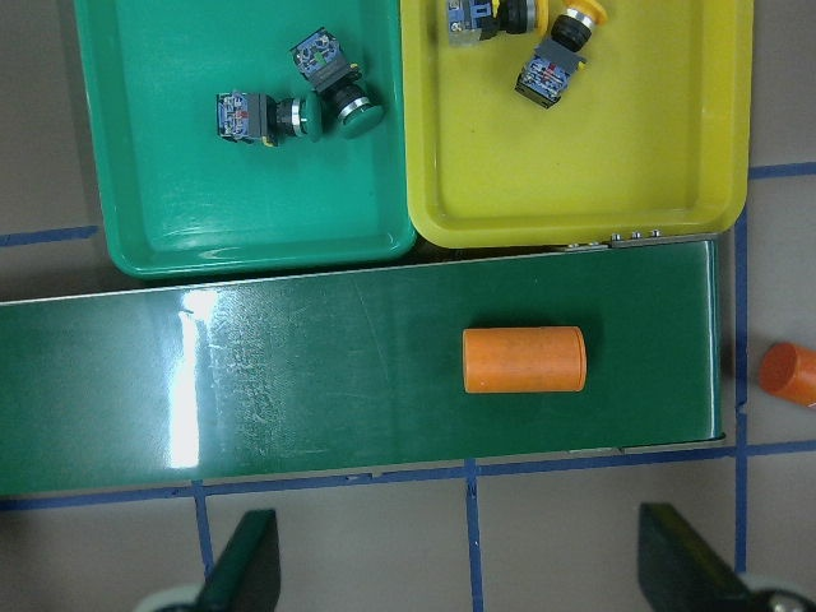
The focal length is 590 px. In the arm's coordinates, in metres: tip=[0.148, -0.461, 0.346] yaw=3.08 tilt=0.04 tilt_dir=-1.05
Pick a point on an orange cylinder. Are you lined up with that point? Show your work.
Orange cylinder: at (505, 360)
Going straight down, the gripper lands at: (437, 355)
Offset right in the image ≈ 0.047 m
Offset up in the image ≈ 0.001 m
Image right, in the arm's axes = (cos(yaw), sin(yaw)) = (cos(3.08), sin(3.08)) = (-0.998, 0.062)
Image up, in the arm's axes = (-sin(yaw), cos(yaw)) = (-0.062, -0.998)
Move = offset right · image right + offset up · image up = 0.047 · (-0.998, 0.062) + 0.001 · (-0.062, -0.998) = (-0.047, 0.002) m
New position = tip + move = (0.148, -0.461) + (-0.047, 0.002) = (0.101, -0.459) m
Distance to move = √((-0.047)² + 0.002²) = 0.047 m
Lined up (within 0.02 m)? 0.047 ≥ 0.02, so no
